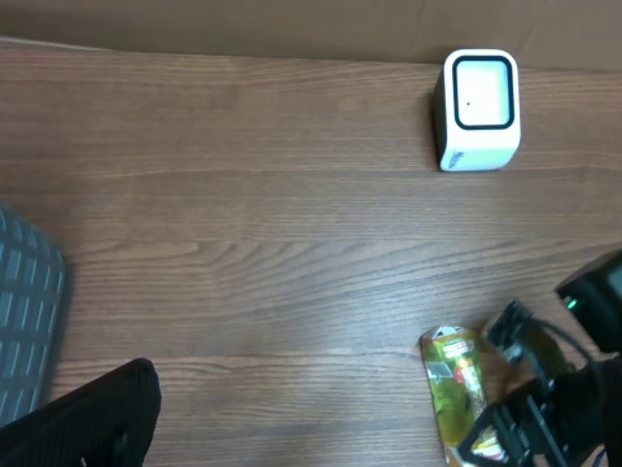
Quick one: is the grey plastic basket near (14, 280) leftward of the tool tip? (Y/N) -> Y
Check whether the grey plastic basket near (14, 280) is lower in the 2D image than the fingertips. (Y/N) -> N
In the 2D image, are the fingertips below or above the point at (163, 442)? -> above
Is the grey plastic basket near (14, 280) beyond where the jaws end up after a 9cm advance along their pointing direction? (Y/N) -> Y
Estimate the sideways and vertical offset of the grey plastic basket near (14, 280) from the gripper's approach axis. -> left by 28.6cm, then down by 10.7cm
